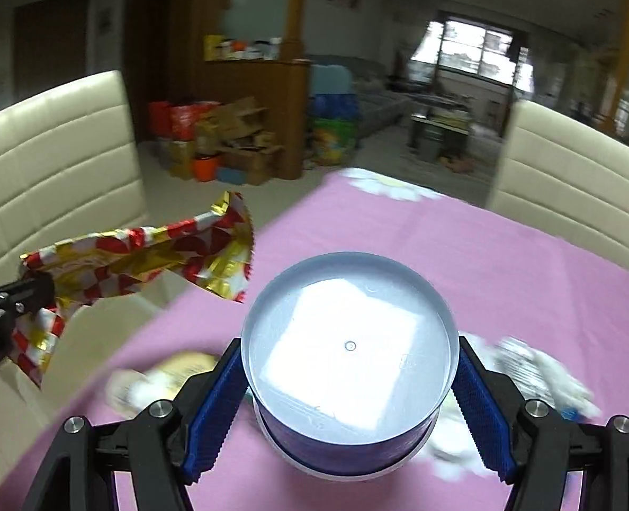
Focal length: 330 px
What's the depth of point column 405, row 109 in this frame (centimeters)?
Approximately 413.0 centimeters.
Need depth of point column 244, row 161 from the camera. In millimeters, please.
Maybe 2148 millimeters.
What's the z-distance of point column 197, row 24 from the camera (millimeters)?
1897 millimeters.
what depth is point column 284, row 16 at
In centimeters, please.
The camera is 209.8 centimeters from point column 284, row 16.
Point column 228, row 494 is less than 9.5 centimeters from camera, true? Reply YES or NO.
NO
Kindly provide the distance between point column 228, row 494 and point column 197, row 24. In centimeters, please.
roughly 270.4 centimeters
